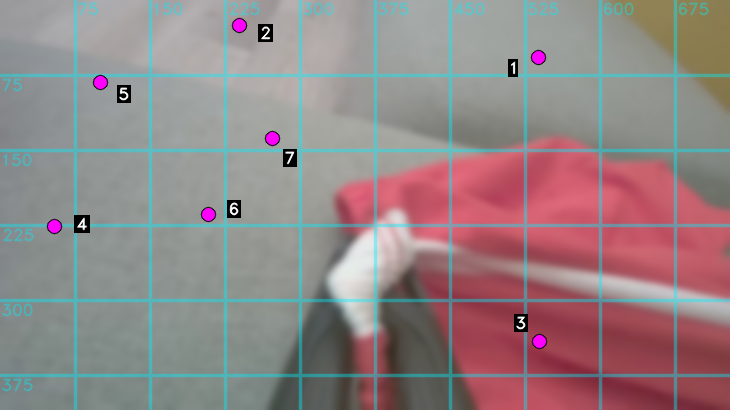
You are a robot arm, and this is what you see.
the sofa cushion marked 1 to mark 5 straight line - 45 centimeters
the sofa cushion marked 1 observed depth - 46 centimeters
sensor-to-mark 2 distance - 108 centimeters
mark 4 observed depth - 14 centimeters
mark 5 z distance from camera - 22 centimeters
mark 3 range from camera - 12 centimeters
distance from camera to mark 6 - 17 centimeters
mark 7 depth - 22 centimeters
